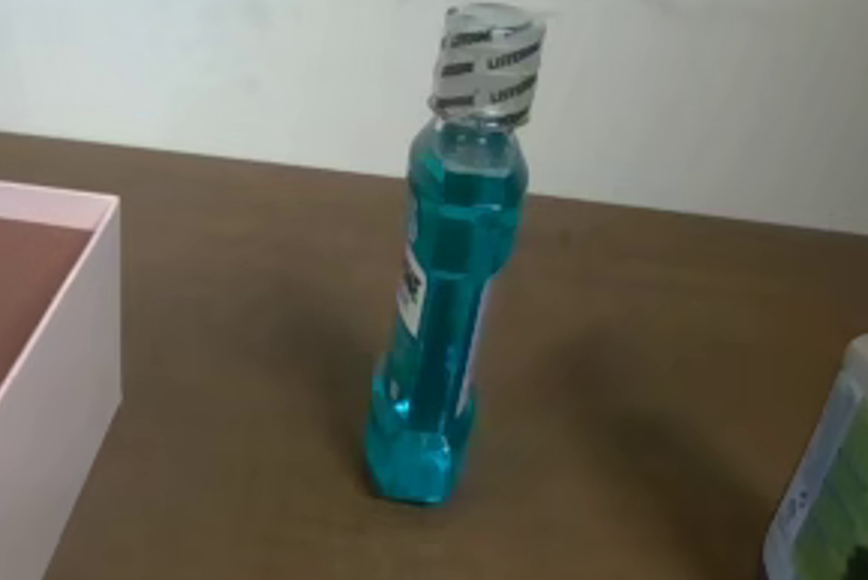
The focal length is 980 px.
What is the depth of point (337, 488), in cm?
36.6
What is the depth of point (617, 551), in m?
0.350
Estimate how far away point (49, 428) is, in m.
0.302
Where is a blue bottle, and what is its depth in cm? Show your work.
Pixel: (464, 157)
Edge pixels: (407, 246), (505, 262)
Span in the image = √((505 - 407)² + (262 - 246)²) = 99 px
Physical span ≈ 3.2 cm
Distance from the camera = focal length × physical span / span in the image = 980 × 3.2 / 99 = 31.7 cm
